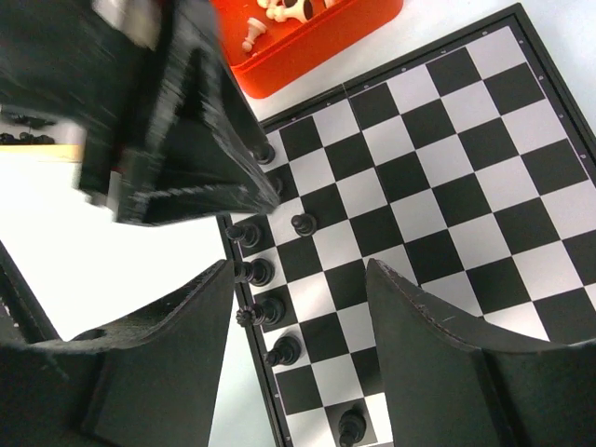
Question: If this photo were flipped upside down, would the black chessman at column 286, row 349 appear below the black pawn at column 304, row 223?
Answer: No

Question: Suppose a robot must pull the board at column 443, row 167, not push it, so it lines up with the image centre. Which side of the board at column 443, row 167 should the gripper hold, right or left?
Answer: Left

